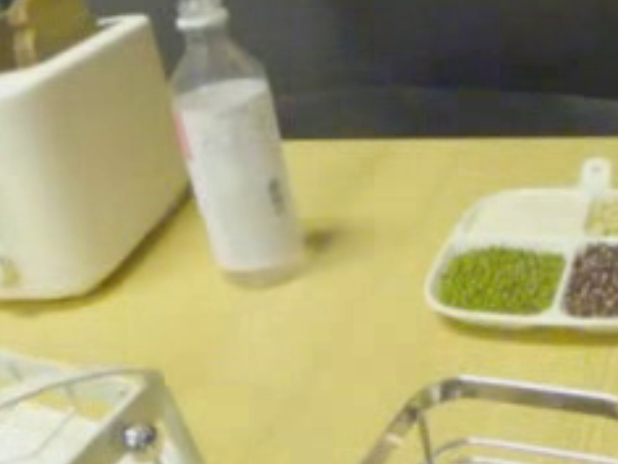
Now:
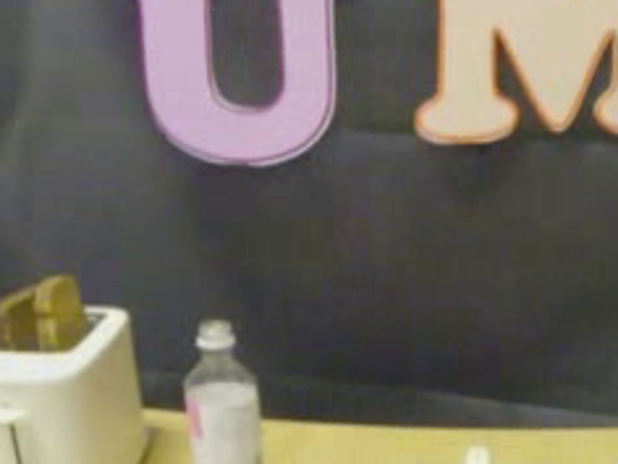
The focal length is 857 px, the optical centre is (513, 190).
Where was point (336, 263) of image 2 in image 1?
out of view
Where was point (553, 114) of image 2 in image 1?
out of view
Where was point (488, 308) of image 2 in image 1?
out of view
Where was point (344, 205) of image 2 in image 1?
out of view
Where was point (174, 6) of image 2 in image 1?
out of view
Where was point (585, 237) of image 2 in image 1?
out of view
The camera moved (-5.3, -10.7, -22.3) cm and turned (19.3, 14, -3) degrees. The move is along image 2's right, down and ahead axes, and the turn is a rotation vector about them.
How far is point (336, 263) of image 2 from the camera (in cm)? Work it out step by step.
Match in image 1: out of view, so can't triangulate
Depth by eye ≈ 101.6 cm
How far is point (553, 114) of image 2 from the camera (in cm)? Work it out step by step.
Match in image 1: out of view, so can't triangulate
Depth by eye ≈ 98.2 cm
